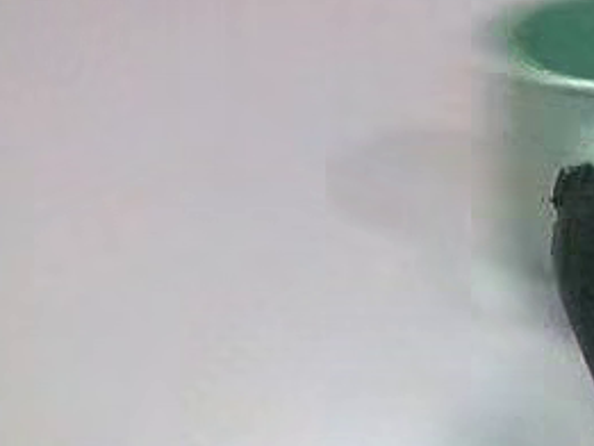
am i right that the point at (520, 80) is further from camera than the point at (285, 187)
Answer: No
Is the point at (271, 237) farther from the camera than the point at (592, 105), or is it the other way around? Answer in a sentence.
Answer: The point at (271, 237) is more distant.
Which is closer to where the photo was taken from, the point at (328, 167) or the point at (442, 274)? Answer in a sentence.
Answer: The point at (442, 274) is nearer the lens.
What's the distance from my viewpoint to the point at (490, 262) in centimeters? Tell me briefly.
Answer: Roughly 33.7 cm from the viewpoint.
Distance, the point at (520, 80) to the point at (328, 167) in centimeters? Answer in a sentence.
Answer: The distance is about 13.1 cm.
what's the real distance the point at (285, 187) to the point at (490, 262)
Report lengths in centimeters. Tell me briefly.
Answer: Looks like 9.5 cm.
